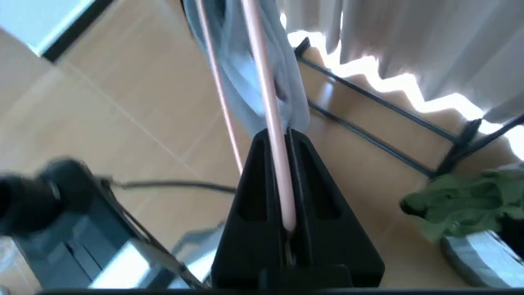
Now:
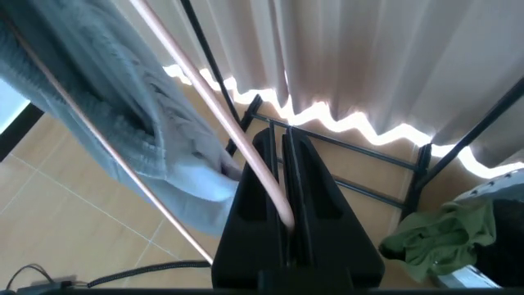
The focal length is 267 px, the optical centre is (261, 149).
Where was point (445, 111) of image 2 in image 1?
[513, 83]
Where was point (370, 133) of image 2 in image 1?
[417, 98]
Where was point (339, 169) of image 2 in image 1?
[376, 127]
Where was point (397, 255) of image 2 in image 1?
[417, 212]
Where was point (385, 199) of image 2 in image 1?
[414, 166]
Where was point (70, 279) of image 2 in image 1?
[108, 178]
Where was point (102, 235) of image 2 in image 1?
[138, 148]
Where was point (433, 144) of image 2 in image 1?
[484, 120]
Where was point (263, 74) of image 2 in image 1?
[317, 15]
